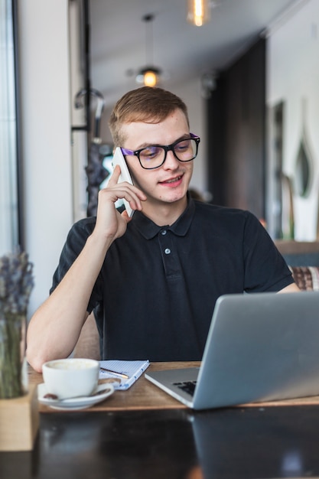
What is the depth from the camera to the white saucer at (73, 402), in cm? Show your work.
Edges: (37, 394), (113, 393)
Real size across the view: about 13.3 cm
Size in the image = sqrt((113 - 37)^2 + (394 - 393)^2) = 76 px
Focal length: about 620 px
Depth = focal length * real size / size in the image = 620 * 13.3 / 76 = 108.5 cm
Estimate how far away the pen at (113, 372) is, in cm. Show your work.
Edges: (99, 369), (128, 377)
Real size across the view: about 6.2 cm
Size in the image = sqrt((128 - 99)^2 + (377 - 369)^2) = 30 px
Depth = focal length * real size / size in the image = 620 * 6.2 / 30 = 128.1 cm
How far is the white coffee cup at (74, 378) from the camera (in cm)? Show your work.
Edges: (43, 378), (98, 378)
Real size across the view: about 9.7 cm
Size in the image = 98 - 43 = 55 px
Depth = focal length * real size / size in the image = 620 * 9.7 / 55 = 109.3 cm
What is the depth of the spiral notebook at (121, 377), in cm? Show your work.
Edges: (99, 365), (149, 365)
Real size across the view: about 10.5 cm
Size in the image = 149 - 99 = 50 px
Depth = focal length * real size / size in the image = 620 * 10.5 / 50 = 130.2 cm
